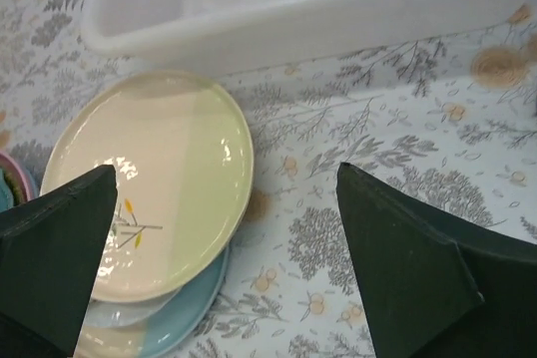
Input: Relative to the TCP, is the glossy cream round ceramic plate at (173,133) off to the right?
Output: Nope
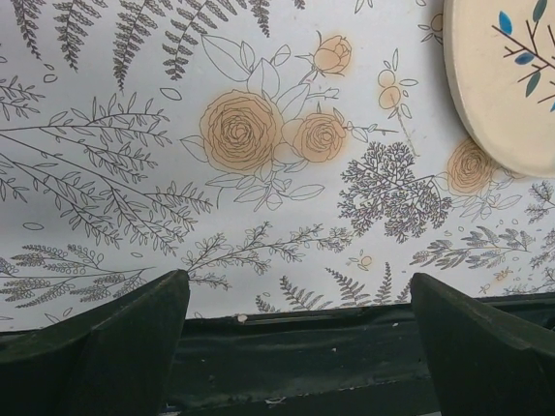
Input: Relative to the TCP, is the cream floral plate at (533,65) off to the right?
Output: Yep
